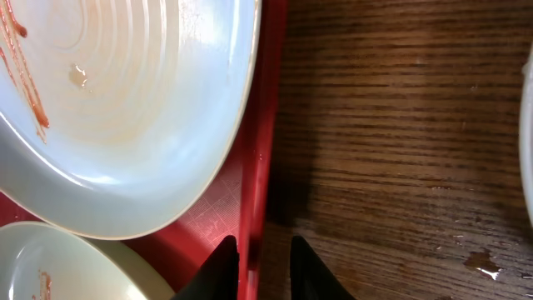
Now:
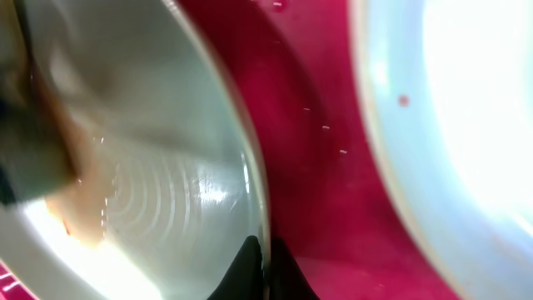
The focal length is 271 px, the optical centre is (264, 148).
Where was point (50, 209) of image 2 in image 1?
out of view
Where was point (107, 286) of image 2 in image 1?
out of view
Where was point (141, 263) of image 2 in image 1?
out of view
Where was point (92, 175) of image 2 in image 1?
out of view
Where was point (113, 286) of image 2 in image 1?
out of view
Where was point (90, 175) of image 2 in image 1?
out of view
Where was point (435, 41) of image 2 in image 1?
out of view
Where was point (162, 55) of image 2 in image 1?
out of view
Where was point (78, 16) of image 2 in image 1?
out of view
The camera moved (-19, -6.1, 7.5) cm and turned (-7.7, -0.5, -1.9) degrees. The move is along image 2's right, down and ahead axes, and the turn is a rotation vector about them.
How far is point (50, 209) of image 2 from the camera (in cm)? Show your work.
Same point in image 1: out of view, so can't triangulate
Estimated depth ≈ 14.5 cm
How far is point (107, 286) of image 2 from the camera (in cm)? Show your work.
Same point in image 1: out of view, so can't triangulate
Estimated depth ≈ 14.7 cm
